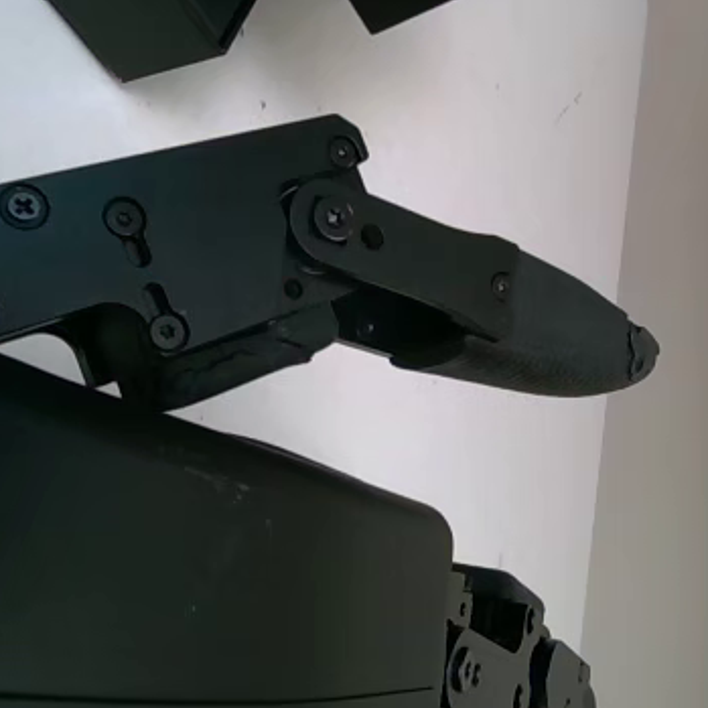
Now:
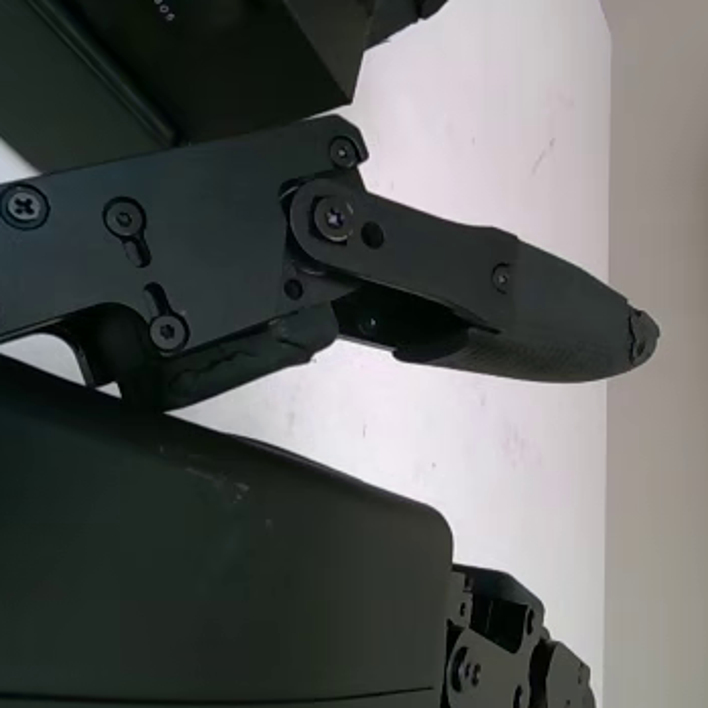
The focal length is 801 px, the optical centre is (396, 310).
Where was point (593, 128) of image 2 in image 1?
[619, 98]
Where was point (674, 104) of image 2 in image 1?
[704, 79]
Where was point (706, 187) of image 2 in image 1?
out of view
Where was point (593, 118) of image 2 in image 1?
[620, 88]
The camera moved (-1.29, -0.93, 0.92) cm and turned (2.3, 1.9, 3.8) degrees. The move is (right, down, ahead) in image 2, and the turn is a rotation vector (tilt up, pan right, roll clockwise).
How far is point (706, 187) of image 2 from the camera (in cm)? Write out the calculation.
Same point in image 1: out of view, so can't triangulate
Depth ≈ 69.1 cm
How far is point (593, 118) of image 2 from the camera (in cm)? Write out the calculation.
Same point in image 1: (620, 88)
Lens distortion: small
Corrected for the turn = (620, 88) rotated by (-2.3, -1.9, -3.8) degrees = (576, 111)
Parallax in x = 576 - 593 = -17 px
Pixels from centre = 576 - 396 = 180 px
Depth = (focal length · move right - pixels from centre · move ahead) / parallax = (801 · (-1.29) - 180 · 0.92) / (-17) = (-1033.29 - 165.6) / (-17) = -1198.89 / (-17) = 70.5 cm
